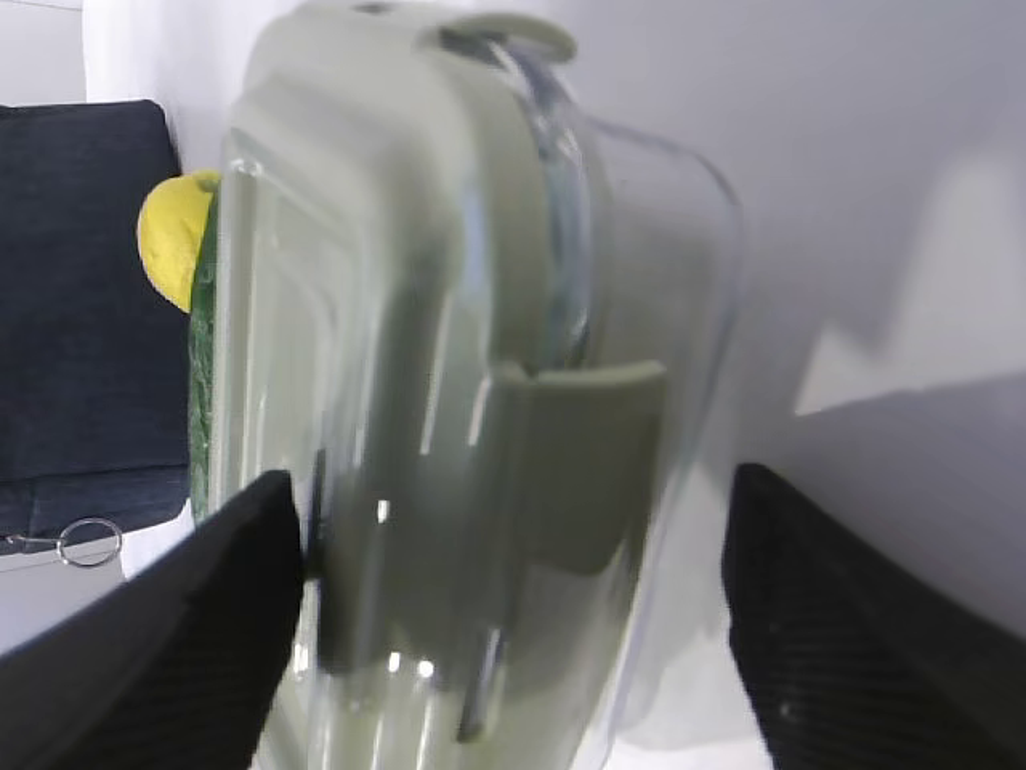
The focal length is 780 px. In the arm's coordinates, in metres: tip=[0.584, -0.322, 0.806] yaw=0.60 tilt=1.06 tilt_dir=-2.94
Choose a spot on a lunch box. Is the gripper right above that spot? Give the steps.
Lunch box: pixel (435, 321)
Going straight down, the gripper lands at: (509, 521)
Error right in the image ≈ 0.023 m, after correcting for the viewing angle (in raw pixels, the point is left of the landing spot)
Error up in the image ≈ 0.032 m
Image right, in the arm's axes = (cos(yaw), sin(yaw)) = (cos(0.60), sin(0.60)) = (0.825, 0.565)
Image up, in the arm's axes = (-sin(yaw), cos(yaw)) = (-0.565, 0.825)
Move = error right × image right + error up × image up = 0.023 × (0.825, 0.565) + 0.032 × (-0.565, 0.825) = (0.001, 0.039) m
New position = tip + move = (0.584, -0.322) + (0.001, 0.039) = (0.585, -0.283) m
Length of the move = √(0.001² + 0.039²) = 0.039 m
Lined up (within 0.02 m)? 0.039 ≥ 0.02, so no
